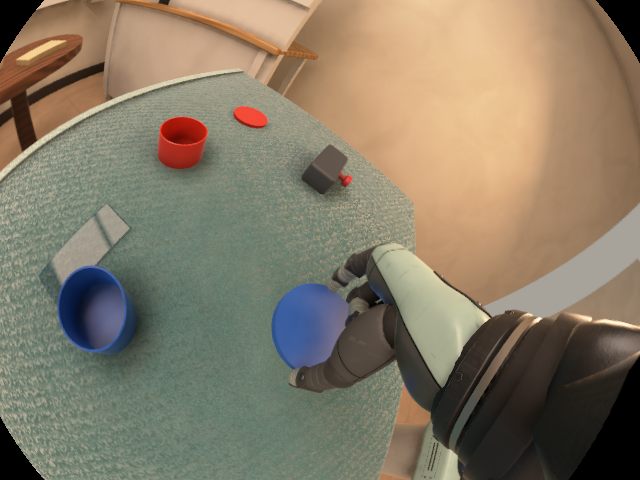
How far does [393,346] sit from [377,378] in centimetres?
27.8

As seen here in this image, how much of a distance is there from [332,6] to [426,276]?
59.10 inches

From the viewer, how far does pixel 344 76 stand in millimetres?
1054

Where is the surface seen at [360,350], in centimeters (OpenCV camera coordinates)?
(1.8, 5.0, 9.1)

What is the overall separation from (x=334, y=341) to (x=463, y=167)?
57.53 inches

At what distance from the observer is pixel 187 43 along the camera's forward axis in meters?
0.612

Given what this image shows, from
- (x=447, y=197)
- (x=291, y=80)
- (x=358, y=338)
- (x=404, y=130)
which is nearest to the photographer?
(x=358, y=338)

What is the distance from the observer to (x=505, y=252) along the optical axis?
1417 mm

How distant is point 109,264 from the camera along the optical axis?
17.0 centimetres

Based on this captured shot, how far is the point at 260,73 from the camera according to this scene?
2.255ft

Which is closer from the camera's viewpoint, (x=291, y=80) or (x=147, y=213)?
(x=147, y=213)

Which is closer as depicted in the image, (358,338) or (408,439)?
(358,338)

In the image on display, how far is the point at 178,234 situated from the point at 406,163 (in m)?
1.391

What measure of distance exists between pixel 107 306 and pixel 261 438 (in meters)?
0.222

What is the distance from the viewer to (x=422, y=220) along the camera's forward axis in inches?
60.74

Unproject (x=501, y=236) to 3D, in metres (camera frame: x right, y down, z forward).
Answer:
(1.457, -0.028, 1.350)

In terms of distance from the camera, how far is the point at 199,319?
21.0cm

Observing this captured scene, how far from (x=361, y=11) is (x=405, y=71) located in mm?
449

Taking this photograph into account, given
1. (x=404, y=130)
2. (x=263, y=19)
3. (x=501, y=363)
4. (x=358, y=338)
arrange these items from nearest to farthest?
(x=501, y=363), (x=358, y=338), (x=263, y=19), (x=404, y=130)

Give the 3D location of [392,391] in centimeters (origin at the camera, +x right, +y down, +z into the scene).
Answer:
(12.2, 25.4, 29.5)

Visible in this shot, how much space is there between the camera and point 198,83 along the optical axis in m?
0.415

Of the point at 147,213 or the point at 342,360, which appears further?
the point at 147,213

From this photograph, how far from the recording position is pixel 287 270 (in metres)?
0.311
